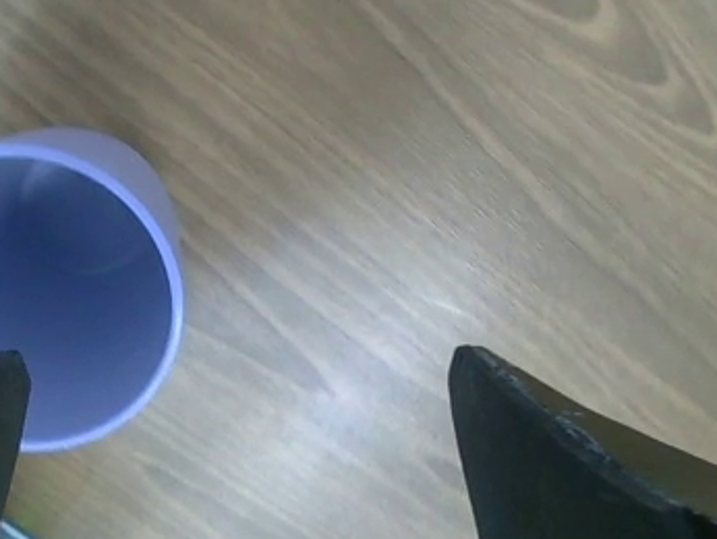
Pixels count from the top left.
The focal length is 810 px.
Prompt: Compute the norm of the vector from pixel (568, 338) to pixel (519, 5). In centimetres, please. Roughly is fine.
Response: 13cm.

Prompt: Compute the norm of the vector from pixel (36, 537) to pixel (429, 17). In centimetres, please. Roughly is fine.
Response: 26cm.

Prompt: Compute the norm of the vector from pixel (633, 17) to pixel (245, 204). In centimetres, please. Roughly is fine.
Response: 15cm.

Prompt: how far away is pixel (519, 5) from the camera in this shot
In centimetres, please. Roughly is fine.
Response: 29cm.

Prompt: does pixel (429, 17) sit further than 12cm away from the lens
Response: Yes.

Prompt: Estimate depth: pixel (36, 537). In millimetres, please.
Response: 321mm.

